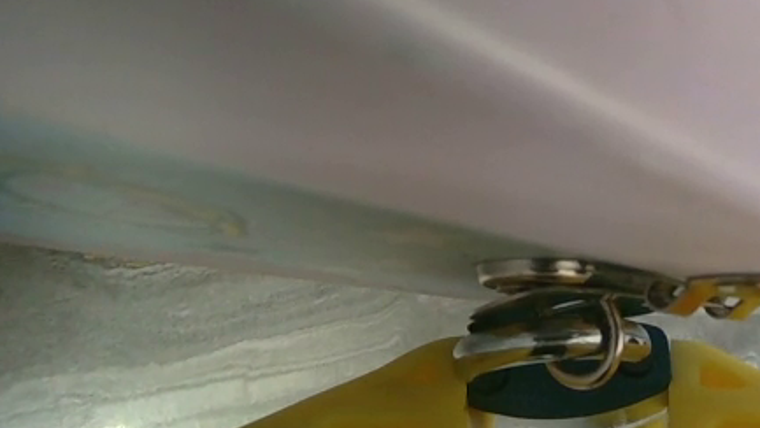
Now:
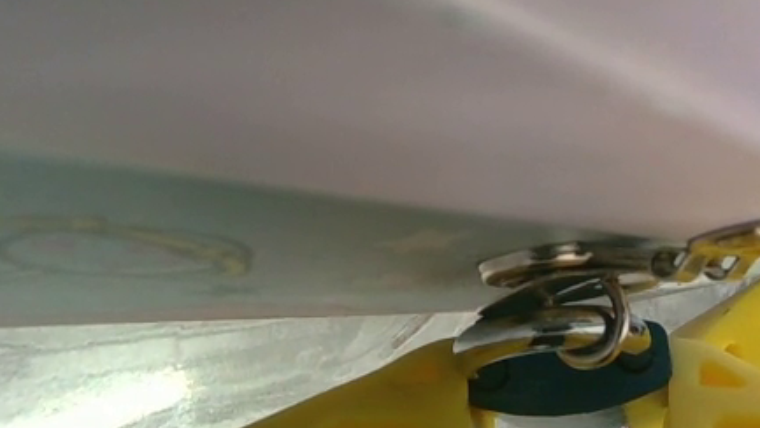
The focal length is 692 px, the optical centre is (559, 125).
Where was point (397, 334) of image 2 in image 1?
hidden
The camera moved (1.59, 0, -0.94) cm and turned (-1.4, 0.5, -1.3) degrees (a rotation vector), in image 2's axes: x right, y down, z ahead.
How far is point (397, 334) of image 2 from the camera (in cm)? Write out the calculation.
In image 1: hidden, so can't triangulate
Depth by eye ~ 18.3 cm
